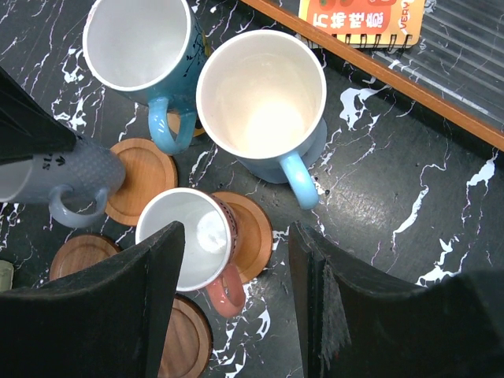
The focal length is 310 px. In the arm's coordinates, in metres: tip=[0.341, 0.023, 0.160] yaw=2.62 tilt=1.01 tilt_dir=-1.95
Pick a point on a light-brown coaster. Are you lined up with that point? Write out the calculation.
Light-brown coaster: pixel (253, 256)
Going straight down, the gripper lands at: (270, 226)
Offset right in the image ≈ -0.016 m
Offset up in the image ≈ -0.026 m
Image right, in the arm's axes = (cos(yaw), sin(yaw)) = (cos(2.62), sin(2.62)) = (-0.867, 0.498)
Image up, in the arm's axes = (-sin(yaw), cos(yaw)) = (-0.498, -0.867)
Move = offset right · image right + offset up · image up = -0.016 · (-0.867, 0.498) + (-0.026) · (-0.498, -0.867) = (0.027, 0.015) m
New position = tip + move = (0.341, 0.023) + (0.027, 0.015) = (0.368, 0.038) m
Length of the move = √(0.027² + 0.015²) = 0.031 m
Lined up (within 0.02 m)? 0.031 ≥ 0.02, so no
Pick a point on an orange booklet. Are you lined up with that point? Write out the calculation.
Orange booklet: pixel (359, 23)
Going straight down, the gripper lands at: (270, 226)
Offset right in the image ≈ 0.082 m
Offset up in the image ≈ 0.180 m
Image right, in the arm's axes = (cos(yaw), sin(yaw)) = (cos(2.62), sin(2.62)) = (-0.867, 0.498)
Image up, in the arm's axes = (-sin(yaw), cos(yaw)) = (-0.498, -0.867)
Move = offset right · image right + offset up · image up = 0.082 · (-0.867, 0.498) + 0.180 · (-0.498, -0.867) = (-0.161, -0.115) m
New position = tip + move = (0.341, 0.023) + (-0.161, -0.115) = (0.180, -0.092) m
Length of the move = √((-0.161)² + (-0.115)²) = 0.198 m
Lined up (within 0.02 m)? 0.198 ≥ 0.02, so no
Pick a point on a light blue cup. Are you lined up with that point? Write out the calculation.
Light blue cup: pixel (261, 92)
Going straight down, the gripper lands at: (270, 226)
Offset right in the image ≈ 0.005 m (as if seen from straight overhead; perspective puts the point's pixel left of the landing spot)
Offset up in the image ≈ 0.089 m
Image right, in the arm's axes = (cos(yaw), sin(yaw)) = (cos(2.62), sin(2.62)) = (-0.867, 0.498)
Image up, in the arm's axes = (-sin(yaw), cos(yaw)) = (-0.498, -0.867)
Move = offset right · image right + offset up · image up = 0.005 · (-0.867, 0.498) + 0.089 · (-0.498, -0.867) = (-0.049, -0.075) m
New position = tip + move = (0.341, 0.023) + (-0.049, -0.075) = (0.292, -0.052) m
Length of the move = √((-0.049)² + (-0.075)²) = 0.090 m
Lined up (within 0.02 m)? 0.090 ≥ 0.02, so no
